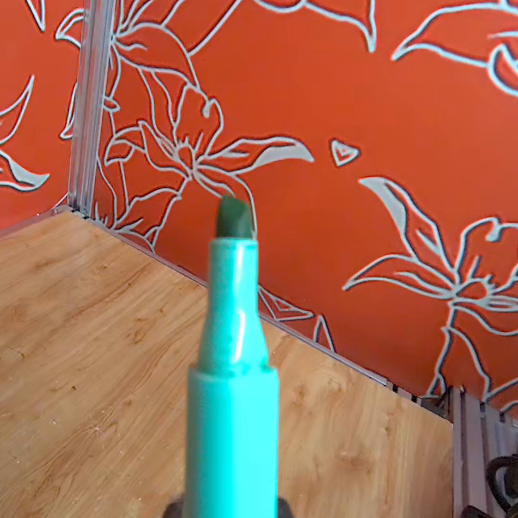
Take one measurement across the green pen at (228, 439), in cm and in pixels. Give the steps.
Real size: about 1.5 cm
Edges: (187, 440), (278, 439)
Apparent size = sqrt((278 - 187)^2 + (440 - 439)^2) = 91 px
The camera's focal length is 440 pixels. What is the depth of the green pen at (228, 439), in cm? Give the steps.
Distance = focal length * real size / apparent size = 440 * 1.5 / 91 = 7.3 cm
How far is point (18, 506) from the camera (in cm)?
38.7
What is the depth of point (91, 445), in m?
0.451
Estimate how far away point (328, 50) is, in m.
0.597
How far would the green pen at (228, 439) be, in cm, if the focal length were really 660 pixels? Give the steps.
Distance = focal length * real size / apparent size = 660 * 1.5 / 91 = 10.9 cm
